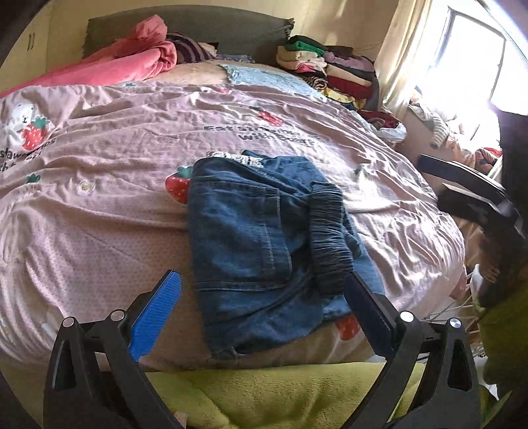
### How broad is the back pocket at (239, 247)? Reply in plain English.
Just about 7.7 centimeters.

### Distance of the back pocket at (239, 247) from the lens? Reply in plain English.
Depth: 15.3 centimeters.

